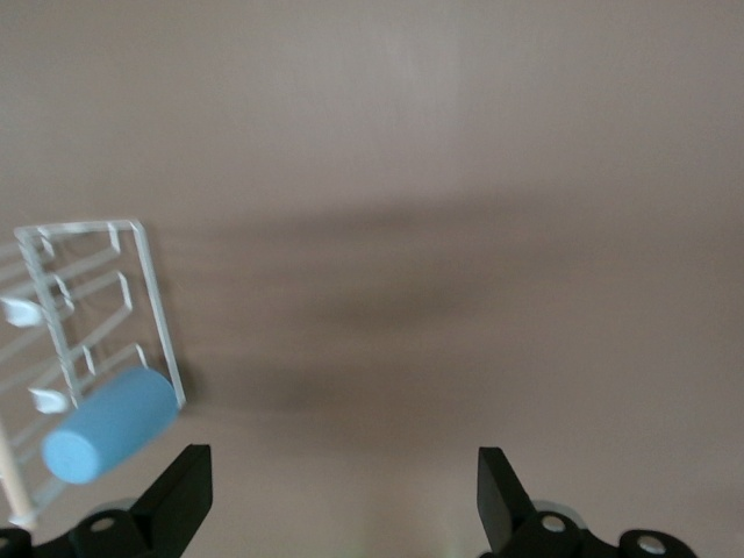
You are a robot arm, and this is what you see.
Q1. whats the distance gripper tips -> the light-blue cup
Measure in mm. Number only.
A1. 366

